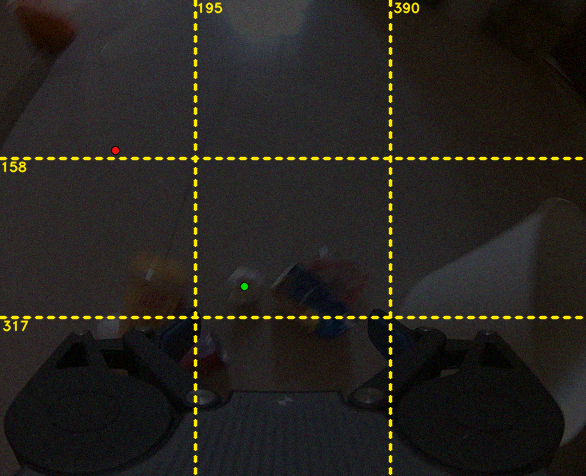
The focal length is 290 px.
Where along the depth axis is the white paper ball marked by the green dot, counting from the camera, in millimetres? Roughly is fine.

359 millimeters

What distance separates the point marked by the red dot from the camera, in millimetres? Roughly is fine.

429 millimeters

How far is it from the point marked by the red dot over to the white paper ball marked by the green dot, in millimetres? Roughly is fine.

357 millimeters

